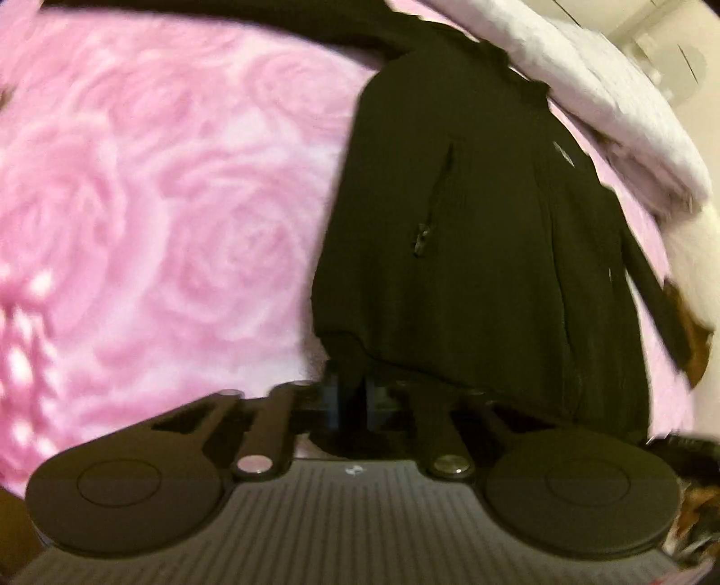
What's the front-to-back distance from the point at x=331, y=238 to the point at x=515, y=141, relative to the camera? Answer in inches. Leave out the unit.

6.8

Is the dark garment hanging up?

No, it is lying flat with its sleeves spread out.

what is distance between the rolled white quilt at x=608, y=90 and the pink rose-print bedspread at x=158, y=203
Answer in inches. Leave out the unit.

37.0

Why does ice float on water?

Ice floats because it is less dense than liquid water.

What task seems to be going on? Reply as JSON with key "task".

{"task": "folding or handling a jacket on a bed"}

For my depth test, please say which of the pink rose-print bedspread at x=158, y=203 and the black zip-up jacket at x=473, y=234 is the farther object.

black zip-up jacket

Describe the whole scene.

A dark jacket with a zipped pocket is laid out on pink fabric with a rose pattern. White bedding is bunched up at the far side. A dark gripper reaches in from the bottom of the view, close to the jacket's hem.

